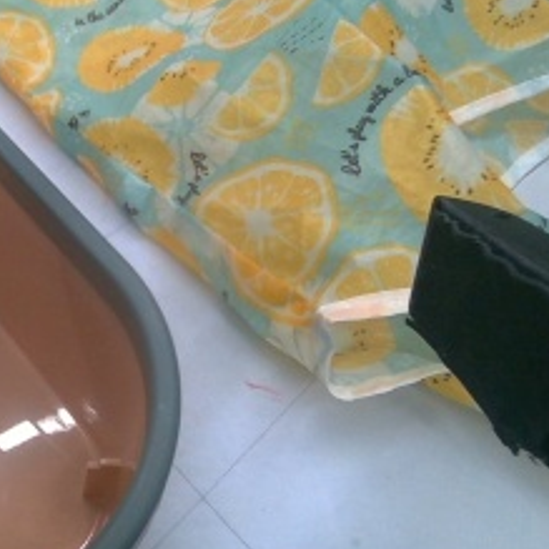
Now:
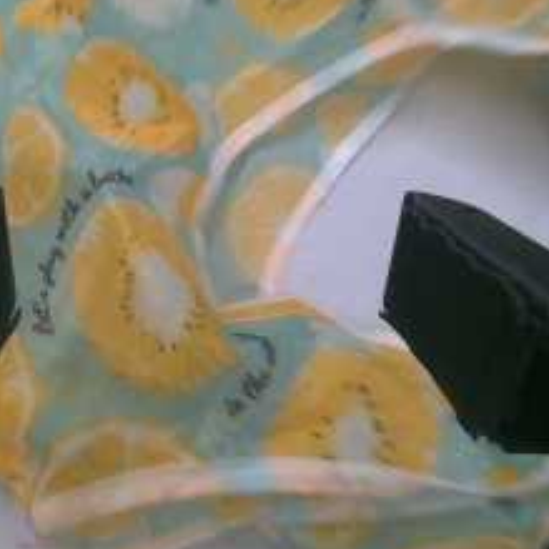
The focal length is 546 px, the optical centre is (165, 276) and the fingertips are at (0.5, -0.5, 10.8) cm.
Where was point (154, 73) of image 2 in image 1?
[410, 42]
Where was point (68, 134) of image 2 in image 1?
[377, 45]
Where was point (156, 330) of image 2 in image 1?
[454, 178]
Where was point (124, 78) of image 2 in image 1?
[396, 34]
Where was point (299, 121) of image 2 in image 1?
[492, 127]
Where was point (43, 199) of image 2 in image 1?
[356, 84]
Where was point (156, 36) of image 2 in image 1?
[408, 20]
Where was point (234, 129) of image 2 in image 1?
[452, 109]
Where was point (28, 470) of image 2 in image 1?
[305, 289]
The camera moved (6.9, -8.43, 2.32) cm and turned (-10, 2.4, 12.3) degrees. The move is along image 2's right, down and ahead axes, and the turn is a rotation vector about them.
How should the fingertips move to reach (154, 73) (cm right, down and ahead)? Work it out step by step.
Match in image 1: (410, 42)
Lens distortion: small
Without the rotation = (410, 42) rotated by (10, -2.4, -12.3) degrees = (337, -126)
Disparity in y = -126 − 73 = -199 px
Pixels from centre = -126 − 276 = -402 px
Depth = (focal length × move down − pixels from centre × move ahead) / disparity = (546 × (-8.43) − (-402) × 2.32) / (-199) = (-4602.78 − (-932.64)) / (-199) = -3670.14 / (-199) = 18.4 cm
Right of the camera = (x − centre x) × depth / focal length = (154 − 165) × 18.4 / 546 = -0.4 cm
Down from the camera = (y − centre y) × depth / focal length = (73 − 276) × 18.4 / 546 = -6.8 cm
From the fingertips = (right, down, depth) − fingertips = (-0.4, -6.8, 18.4) − (0.5, -0.5, 10.8) = (-0.9, -6.3, 7.6) cm
Would closing now pinch that exact spot? no
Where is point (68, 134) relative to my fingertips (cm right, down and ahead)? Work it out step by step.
Match in image 1: (377, 45)
Lens distortion: small
Without the rotation = (377, 45) rotated by (10, -2.4, -12.3) degrees = (302, -116)
Disparity in y = -116 − 134 = -250 px
Pixels from centre = -116 − 276 = -392 px
Depth = (focal length × move down − pixels from centre × move ahead) / disparity = (546 × (-8.43) − (-392) × 2.32) / (-250) = (-4602.78 − (-909.44)) / (-250) = -3693.34 / (-250) = 14.8 cm
Right of the camera = (x − centre x) × depth / focal length = (68 − 165) × 14.8 / 546 = -2.6 cm
Down from the camera = (y − centre y) × depth / focal length = (134 − 276) × 14.8 / 546 = -3.8 cm
From the fingertips = (right, down, depth) − fingertips = (-2.6, -3.8, 14.8) − (0.5, -0.5, 10.8) = (-3.1, -3.3, 4.0) cm
Would closing now pinch that exact spot? no
